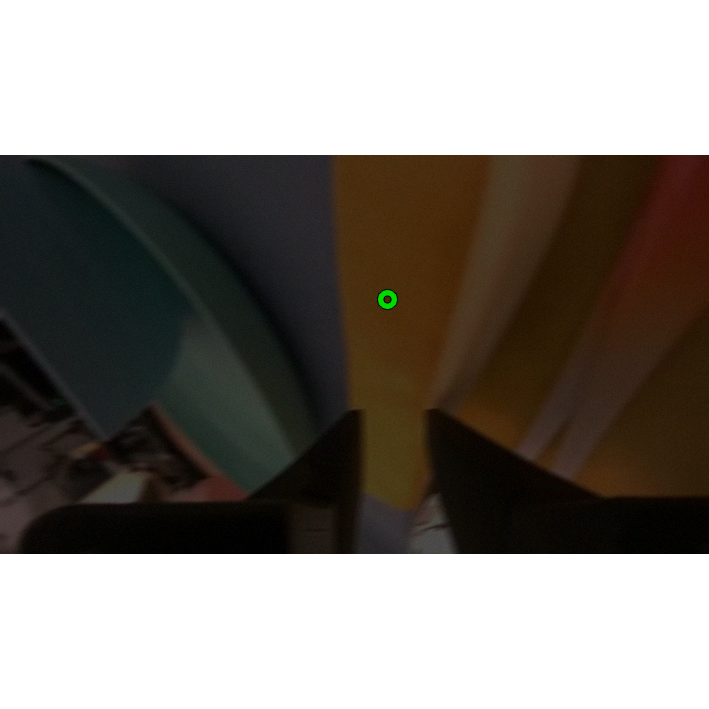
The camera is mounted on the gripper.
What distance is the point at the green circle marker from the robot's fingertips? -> 3.9 cm
